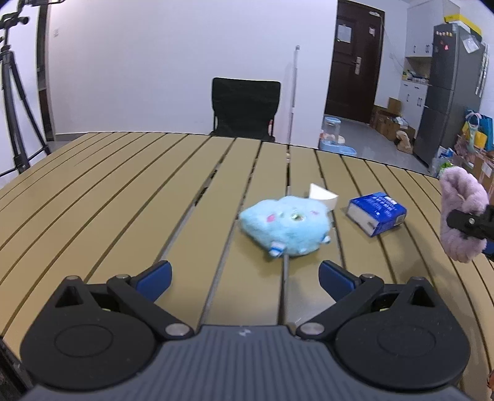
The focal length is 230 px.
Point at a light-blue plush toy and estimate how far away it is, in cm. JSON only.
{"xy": [286, 227], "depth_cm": 20.1}
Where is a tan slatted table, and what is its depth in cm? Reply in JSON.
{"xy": [123, 191], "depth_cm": 30.2}
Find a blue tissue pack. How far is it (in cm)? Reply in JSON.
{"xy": [377, 213], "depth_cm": 24.9}
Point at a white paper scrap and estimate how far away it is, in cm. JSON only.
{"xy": [323, 194], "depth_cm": 28.7}
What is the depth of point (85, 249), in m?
0.202
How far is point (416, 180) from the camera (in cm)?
41.8
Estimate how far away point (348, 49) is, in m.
2.845
